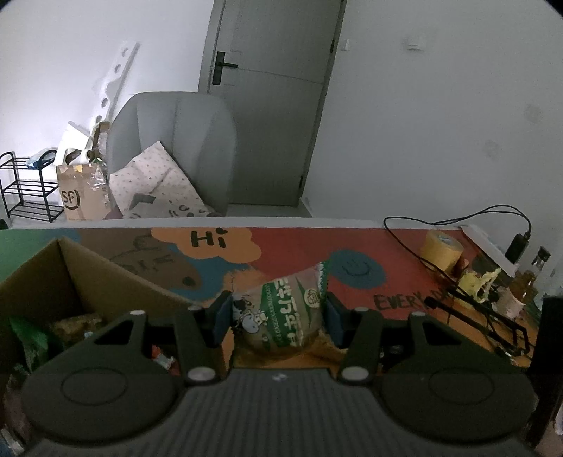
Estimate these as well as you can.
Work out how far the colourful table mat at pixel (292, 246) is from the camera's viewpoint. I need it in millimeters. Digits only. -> 396
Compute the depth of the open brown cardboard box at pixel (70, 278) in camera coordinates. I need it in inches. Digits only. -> 6.9
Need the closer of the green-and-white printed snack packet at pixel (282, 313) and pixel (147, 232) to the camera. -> green-and-white printed snack packet at pixel (282, 313)
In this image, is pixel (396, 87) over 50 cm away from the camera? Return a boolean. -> true
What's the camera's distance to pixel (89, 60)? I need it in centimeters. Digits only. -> 106.2
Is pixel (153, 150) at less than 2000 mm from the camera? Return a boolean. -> true
